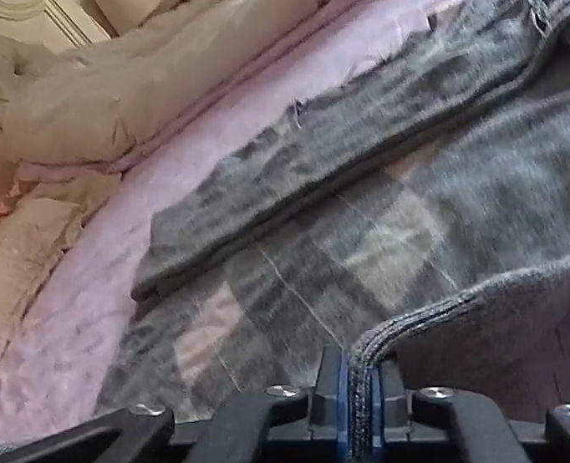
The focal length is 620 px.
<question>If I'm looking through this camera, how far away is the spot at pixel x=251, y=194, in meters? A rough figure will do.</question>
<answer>0.50 meters</answer>
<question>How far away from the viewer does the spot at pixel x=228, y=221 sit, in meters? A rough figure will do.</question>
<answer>0.50 meters</answer>
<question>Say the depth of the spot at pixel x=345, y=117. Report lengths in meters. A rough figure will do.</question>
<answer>0.49 meters</answer>
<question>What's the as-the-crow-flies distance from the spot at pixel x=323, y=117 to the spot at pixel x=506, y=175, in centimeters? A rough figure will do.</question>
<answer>28 centimeters</answer>
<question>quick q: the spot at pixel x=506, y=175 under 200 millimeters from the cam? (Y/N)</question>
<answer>N</answer>
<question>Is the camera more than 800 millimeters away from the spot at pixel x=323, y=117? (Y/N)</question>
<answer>N</answer>
